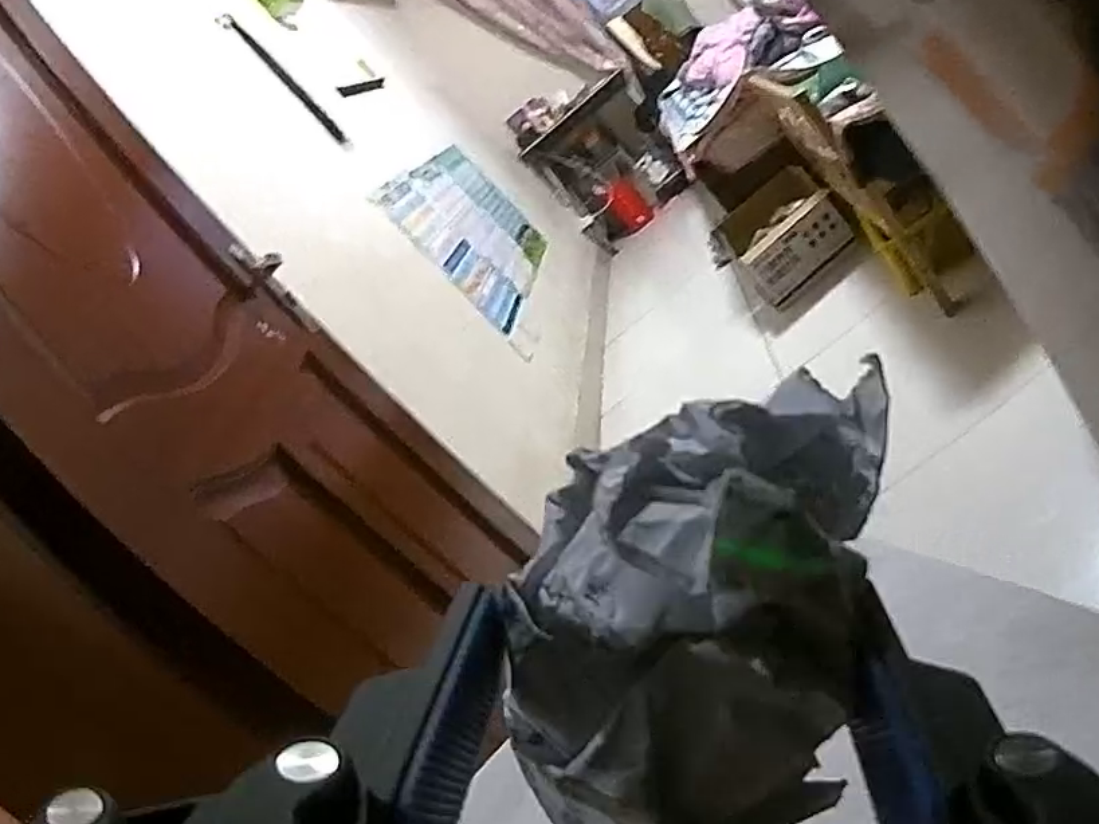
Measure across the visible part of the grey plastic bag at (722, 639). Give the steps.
Real size: about 4.8 cm
Edges: (506, 612), (854, 656)
Apparent size = sqrt((854 - 506)^2 + (656 - 612)^2) = 351 px
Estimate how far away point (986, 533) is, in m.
1.079
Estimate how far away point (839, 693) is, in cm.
10.2
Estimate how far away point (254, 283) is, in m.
1.214
